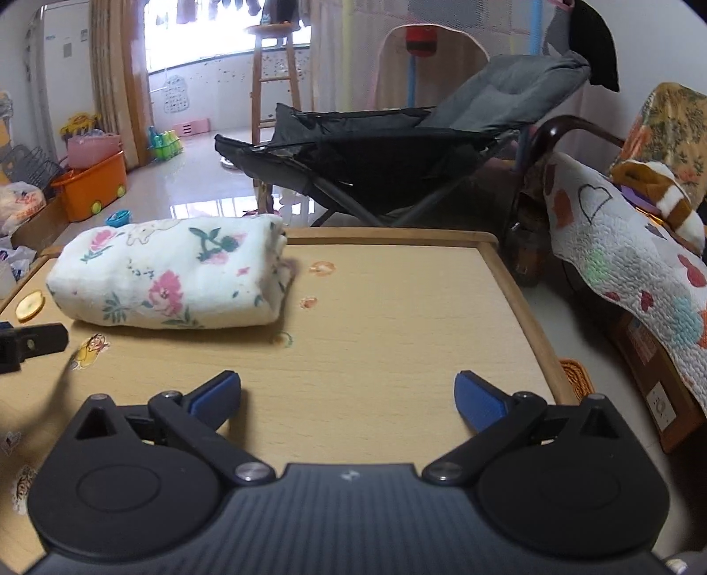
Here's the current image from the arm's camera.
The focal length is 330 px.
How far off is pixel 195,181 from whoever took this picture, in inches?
Around 73.0 inches

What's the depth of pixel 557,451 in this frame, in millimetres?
Around 53 millimetres

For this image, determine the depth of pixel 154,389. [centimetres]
Around 14.8 centimetres

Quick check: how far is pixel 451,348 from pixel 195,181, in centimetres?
Around 211.4 centimetres

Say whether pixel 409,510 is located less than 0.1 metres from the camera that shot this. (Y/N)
Y

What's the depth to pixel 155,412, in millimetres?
Around 72 millimetres

